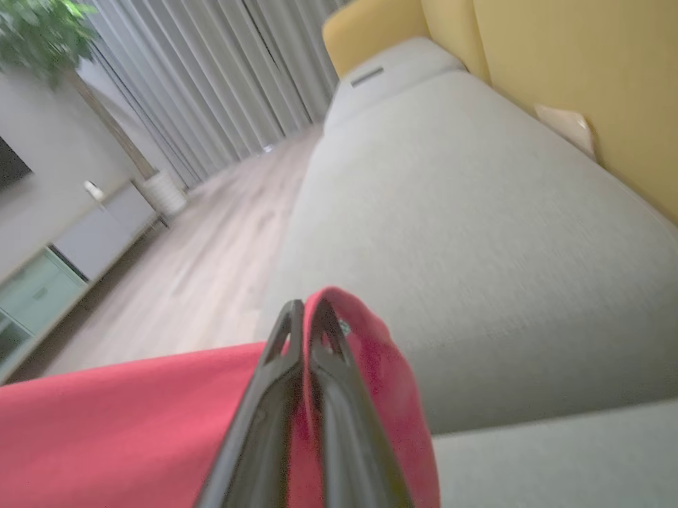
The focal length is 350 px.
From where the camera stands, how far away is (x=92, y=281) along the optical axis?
2.08 m

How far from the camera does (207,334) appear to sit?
1.25 metres

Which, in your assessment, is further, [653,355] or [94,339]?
[94,339]

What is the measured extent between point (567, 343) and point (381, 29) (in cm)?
237.2

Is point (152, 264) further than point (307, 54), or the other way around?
point (307, 54)

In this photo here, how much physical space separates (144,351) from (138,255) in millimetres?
1595

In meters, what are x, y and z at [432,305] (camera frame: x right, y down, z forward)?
(0.107, 0.060, 0.409)

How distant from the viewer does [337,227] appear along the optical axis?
63.2 cm

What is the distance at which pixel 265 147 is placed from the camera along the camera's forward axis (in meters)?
3.59

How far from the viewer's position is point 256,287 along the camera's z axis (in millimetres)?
1378

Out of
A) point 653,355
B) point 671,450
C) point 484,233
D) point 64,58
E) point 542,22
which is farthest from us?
point 64,58

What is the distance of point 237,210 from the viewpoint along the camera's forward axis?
235.7cm

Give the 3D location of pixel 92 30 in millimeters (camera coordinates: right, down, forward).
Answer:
(-1850, -1696, 2509)

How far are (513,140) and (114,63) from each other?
12.971 ft

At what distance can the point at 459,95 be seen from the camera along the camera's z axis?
92.6 centimetres

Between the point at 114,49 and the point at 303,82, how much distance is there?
1825mm

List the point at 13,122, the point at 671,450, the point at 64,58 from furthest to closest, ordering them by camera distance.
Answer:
the point at 64,58
the point at 13,122
the point at 671,450

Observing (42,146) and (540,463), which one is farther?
(42,146)

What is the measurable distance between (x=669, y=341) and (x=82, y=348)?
2.20 meters

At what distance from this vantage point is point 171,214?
10.318 ft

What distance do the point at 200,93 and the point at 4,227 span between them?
2106 mm

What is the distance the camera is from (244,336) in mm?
1140

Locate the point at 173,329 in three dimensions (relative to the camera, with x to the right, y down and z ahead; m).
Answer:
(-0.713, 0.323, 1.414)
